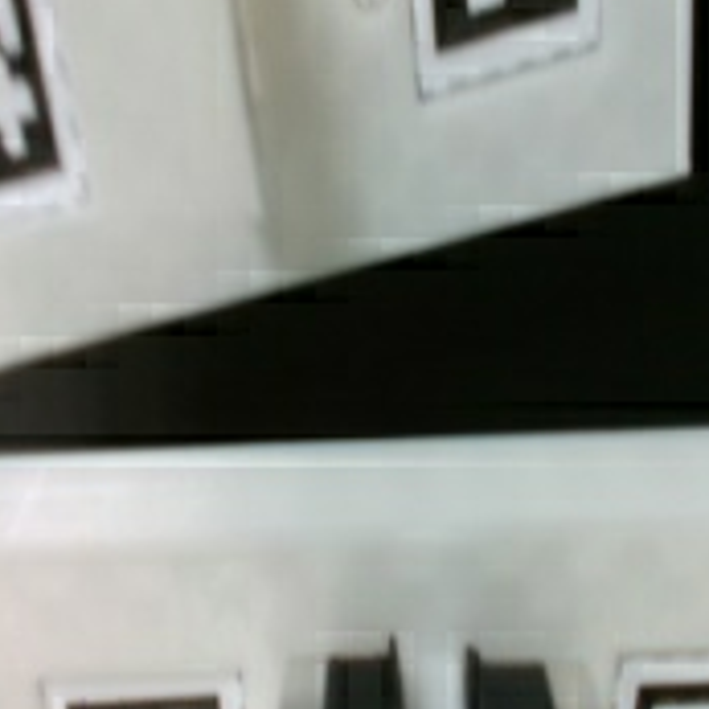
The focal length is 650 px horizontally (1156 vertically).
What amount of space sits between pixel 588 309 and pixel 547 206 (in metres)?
0.022

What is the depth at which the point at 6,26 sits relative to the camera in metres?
0.093

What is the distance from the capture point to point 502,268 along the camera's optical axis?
11.2 cm

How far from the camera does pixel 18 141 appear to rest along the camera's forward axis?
97mm

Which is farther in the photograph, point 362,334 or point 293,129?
point 362,334

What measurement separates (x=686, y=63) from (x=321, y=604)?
6.9cm

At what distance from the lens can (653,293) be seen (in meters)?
0.112

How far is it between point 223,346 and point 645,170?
7.2 centimetres

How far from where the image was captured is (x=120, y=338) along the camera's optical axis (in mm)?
116

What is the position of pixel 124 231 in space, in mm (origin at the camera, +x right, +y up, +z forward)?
(-34, 10, 99)

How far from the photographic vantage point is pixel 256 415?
0.119 m

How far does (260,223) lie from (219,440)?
32mm

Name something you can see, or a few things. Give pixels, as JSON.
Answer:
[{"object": "panel", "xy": [170, 588]}]

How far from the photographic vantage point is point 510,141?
0.095 metres

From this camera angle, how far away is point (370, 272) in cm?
11.3

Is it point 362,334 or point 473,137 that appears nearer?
point 473,137

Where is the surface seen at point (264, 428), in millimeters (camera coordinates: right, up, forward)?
(-17, -8, 120)
